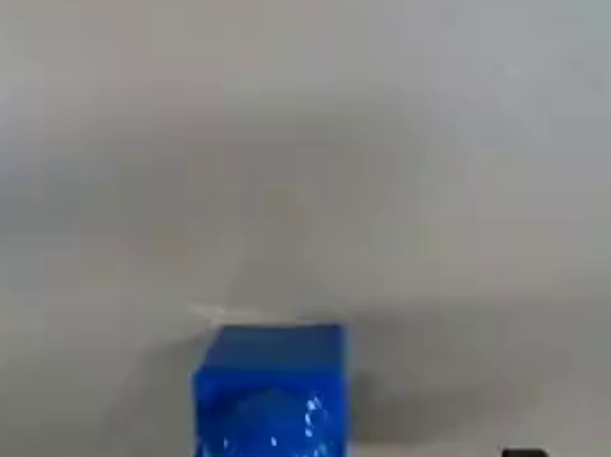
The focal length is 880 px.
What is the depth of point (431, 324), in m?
0.219
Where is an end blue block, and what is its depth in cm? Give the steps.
Location: (270, 426)
Edge pixels: (196, 438), (350, 435)
Span in pixels = √((350 - 196)² + (438 - 435)²) = 154 px
Real span ≈ 3.2 cm
Distance from the camera = focal length · real span / span in pixels = 880 · 3.2 / 154 = 18.3 cm
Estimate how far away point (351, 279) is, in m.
0.219
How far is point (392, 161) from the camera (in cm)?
21.7
